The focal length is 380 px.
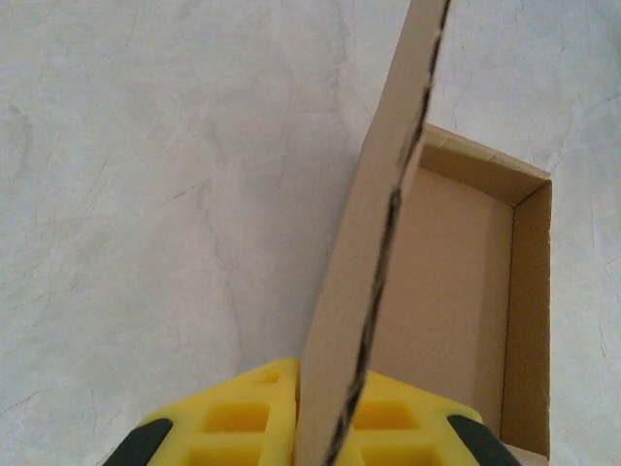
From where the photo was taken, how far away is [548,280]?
25.9cm

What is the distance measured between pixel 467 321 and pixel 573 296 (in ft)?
0.39

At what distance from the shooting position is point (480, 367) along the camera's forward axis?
0.26m

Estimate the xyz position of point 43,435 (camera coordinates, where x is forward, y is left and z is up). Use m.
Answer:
(0.206, 0.143, -0.110)

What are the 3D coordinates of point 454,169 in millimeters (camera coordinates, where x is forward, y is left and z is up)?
(308, -121, 53)

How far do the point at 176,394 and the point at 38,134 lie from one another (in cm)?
20.9

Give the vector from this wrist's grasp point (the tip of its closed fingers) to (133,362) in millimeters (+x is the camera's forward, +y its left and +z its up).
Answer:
(136, 105, -42)

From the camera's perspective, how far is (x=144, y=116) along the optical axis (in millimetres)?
297

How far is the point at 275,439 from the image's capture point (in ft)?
0.20

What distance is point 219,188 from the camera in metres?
0.29

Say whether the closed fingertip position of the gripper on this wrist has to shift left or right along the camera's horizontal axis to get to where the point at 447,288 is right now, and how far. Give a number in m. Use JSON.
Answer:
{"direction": "right", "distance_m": 0.104}

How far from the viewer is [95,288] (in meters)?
0.24

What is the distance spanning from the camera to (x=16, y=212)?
0.25 m

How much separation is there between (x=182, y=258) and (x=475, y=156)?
0.754ft

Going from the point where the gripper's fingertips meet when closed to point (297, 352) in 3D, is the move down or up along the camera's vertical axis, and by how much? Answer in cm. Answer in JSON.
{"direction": "down", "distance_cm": 4.3}

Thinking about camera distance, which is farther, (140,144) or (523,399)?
(140,144)

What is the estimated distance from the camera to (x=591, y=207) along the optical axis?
1.190 feet

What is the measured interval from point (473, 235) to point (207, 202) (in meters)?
0.21

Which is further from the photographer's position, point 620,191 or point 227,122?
point 620,191

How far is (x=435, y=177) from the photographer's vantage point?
31.5 cm

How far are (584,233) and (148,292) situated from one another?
1.231 ft

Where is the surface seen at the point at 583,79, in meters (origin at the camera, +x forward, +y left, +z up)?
(0.442, -0.327, 0.182)

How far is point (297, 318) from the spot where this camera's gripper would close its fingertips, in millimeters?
170

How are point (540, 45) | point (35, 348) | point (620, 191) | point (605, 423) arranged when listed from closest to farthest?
1. point (35, 348)
2. point (605, 423)
3. point (620, 191)
4. point (540, 45)

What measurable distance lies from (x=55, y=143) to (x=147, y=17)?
0.15 m

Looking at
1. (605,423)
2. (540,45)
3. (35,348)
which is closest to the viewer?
(35,348)
